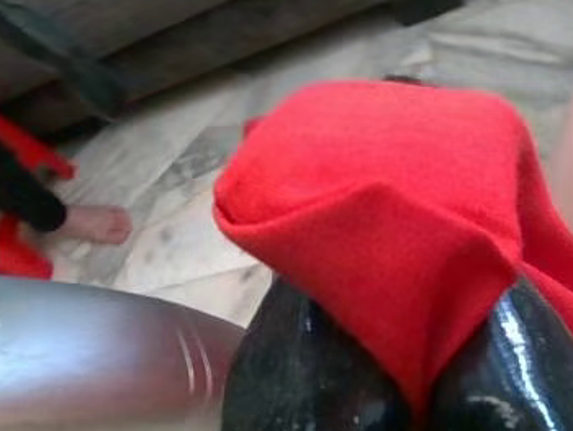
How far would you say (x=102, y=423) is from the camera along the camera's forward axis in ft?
0.939

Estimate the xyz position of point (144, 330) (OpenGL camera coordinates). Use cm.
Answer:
(-6.4, -5.3, -30.8)

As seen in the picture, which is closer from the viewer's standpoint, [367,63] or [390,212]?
[390,212]

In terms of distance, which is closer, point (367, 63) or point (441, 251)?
point (441, 251)

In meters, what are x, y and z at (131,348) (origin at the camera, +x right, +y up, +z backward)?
(-0.068, -0.059, -0.298)

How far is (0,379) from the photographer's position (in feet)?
0.859

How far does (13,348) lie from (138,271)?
987 mm

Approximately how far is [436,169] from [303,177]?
1.3 cm

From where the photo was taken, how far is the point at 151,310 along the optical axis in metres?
0.321

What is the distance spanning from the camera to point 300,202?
0.061 metres

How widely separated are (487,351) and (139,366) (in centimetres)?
25.9

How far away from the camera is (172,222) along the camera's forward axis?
126.2 centimetres

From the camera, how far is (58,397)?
10.76 inches

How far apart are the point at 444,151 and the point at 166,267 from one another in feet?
3.819

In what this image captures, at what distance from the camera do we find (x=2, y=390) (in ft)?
0.857

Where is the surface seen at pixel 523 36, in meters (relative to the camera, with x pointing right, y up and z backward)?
(0.393, 0.295, -1.083)

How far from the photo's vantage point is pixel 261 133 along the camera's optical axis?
7.6 cm

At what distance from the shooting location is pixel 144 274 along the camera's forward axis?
1.225m
